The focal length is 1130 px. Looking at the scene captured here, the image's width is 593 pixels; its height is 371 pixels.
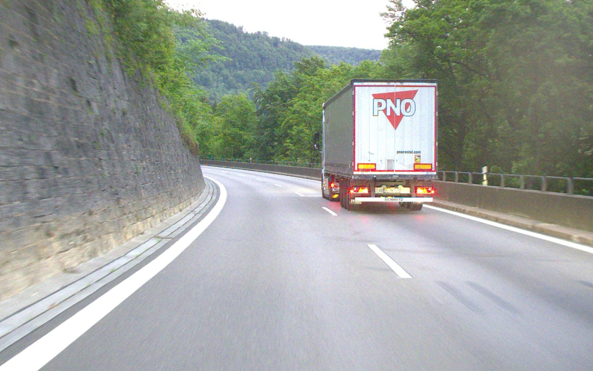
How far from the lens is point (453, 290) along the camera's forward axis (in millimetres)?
13699

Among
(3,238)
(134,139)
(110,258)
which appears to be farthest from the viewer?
(134,139)

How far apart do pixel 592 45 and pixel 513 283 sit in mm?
35796

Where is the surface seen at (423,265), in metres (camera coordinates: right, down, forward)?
(1.91, 1.20, 16.98)

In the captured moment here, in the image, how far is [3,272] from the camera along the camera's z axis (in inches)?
460

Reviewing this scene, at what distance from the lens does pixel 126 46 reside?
87.9ft

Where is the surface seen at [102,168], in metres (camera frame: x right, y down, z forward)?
(-3.29, -0.29, 19.15)

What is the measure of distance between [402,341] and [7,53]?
282 inches

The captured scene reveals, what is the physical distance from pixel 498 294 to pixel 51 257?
17.9 ft

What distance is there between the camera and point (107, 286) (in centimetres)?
1398

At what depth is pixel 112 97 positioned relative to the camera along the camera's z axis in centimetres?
2240

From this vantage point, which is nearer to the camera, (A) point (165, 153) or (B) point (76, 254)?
(B) point (76, 254)

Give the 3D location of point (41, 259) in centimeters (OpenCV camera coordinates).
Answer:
(-302, 87, 1336)

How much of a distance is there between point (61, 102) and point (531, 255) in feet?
26.3

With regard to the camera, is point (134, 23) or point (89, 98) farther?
point (134, 23)

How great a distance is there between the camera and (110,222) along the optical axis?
60.7 ft

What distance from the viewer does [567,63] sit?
46.0 meters

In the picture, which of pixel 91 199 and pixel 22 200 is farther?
pixel 91 199

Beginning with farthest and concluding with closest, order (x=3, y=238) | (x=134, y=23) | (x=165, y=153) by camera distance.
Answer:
(x=165, y=153)
(x=134, y=23)
(x=3, y=238)

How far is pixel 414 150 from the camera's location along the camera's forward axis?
3267 centimetres

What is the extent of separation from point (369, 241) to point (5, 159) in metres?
10.5

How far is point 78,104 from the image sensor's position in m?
18.5

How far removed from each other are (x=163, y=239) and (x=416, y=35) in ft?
164
